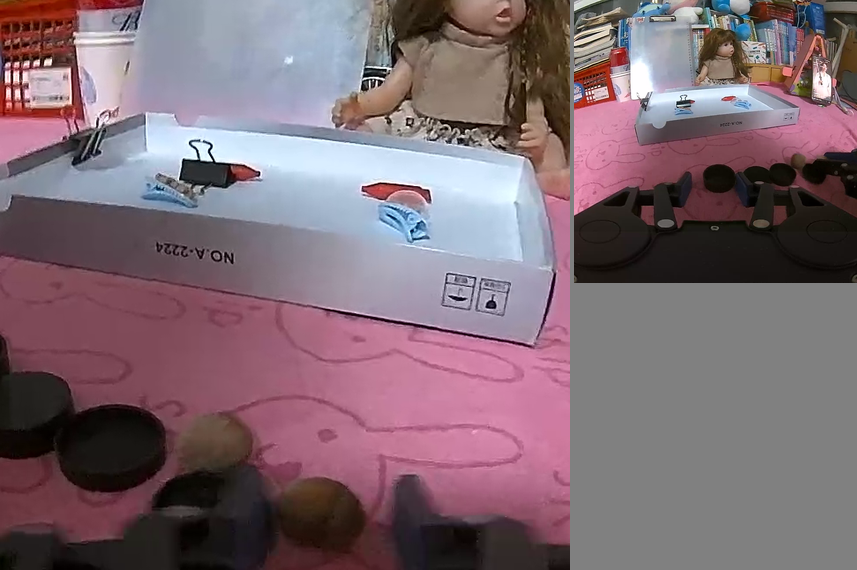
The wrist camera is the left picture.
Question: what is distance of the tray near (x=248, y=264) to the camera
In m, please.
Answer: 0.28

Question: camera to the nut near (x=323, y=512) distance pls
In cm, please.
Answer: 16

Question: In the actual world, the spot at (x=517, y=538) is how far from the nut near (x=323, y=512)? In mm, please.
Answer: 82

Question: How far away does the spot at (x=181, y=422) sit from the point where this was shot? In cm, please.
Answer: 21

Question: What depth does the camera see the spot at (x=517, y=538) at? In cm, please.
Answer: 8

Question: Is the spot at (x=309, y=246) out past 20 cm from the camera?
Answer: Yep.

